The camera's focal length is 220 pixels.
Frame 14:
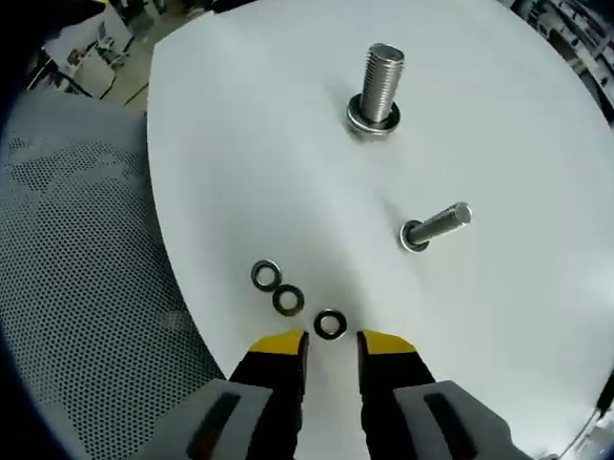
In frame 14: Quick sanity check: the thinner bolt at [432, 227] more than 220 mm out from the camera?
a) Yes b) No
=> b
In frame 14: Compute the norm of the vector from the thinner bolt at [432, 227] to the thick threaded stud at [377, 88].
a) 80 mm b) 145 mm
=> a
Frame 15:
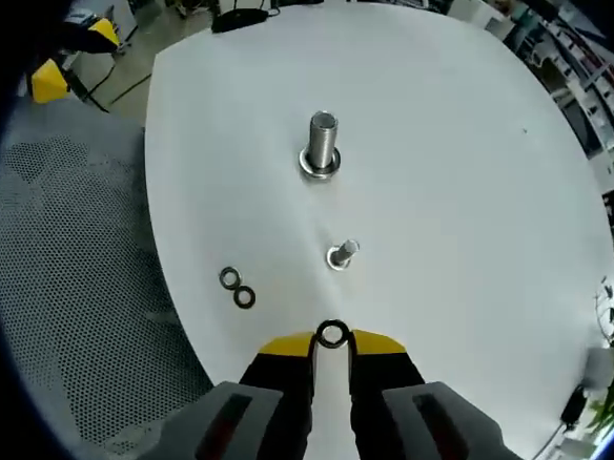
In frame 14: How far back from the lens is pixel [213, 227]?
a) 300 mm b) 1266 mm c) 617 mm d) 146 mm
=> d
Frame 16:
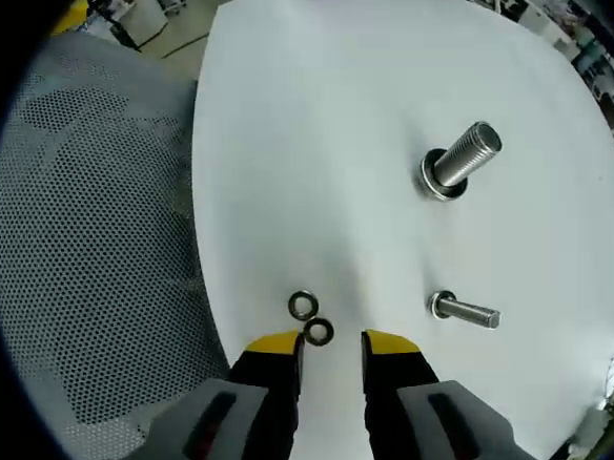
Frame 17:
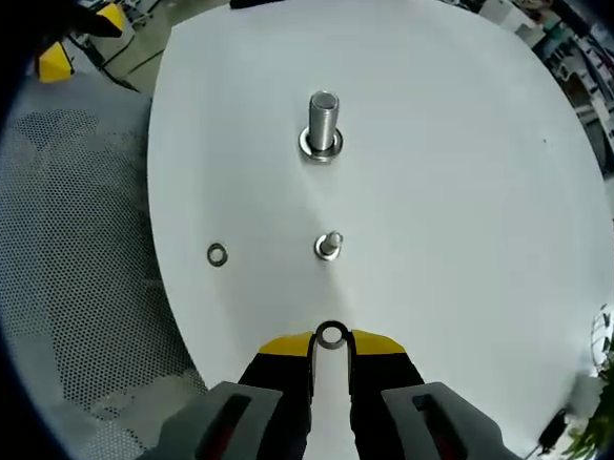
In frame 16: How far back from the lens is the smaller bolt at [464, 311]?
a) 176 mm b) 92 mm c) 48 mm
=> b
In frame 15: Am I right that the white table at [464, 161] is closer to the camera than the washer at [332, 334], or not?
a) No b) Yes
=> a
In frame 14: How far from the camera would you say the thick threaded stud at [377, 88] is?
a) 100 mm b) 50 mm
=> a
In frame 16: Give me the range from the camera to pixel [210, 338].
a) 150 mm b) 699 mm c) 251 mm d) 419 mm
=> a
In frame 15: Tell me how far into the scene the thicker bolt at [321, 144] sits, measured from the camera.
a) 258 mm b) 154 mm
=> b
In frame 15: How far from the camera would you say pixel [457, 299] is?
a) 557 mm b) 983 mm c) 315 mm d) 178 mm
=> d
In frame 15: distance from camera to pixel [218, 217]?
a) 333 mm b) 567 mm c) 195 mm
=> c
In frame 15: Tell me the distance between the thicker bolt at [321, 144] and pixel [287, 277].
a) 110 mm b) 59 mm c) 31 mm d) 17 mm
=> a
